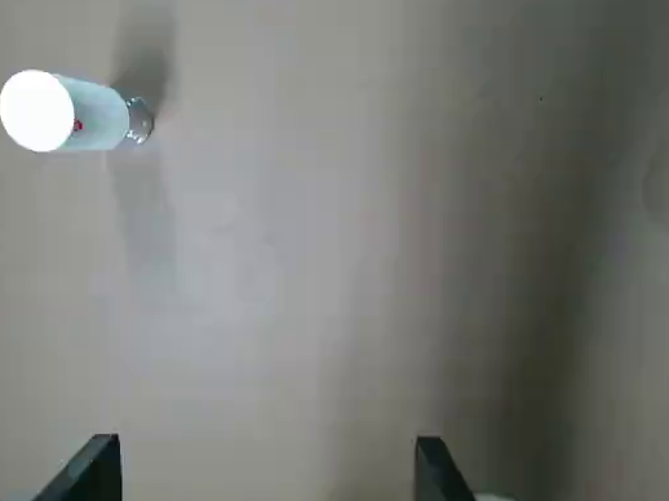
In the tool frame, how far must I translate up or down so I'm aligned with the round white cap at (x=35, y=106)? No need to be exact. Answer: 15 centimetres up
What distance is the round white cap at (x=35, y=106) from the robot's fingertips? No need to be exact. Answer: 34 centimetres
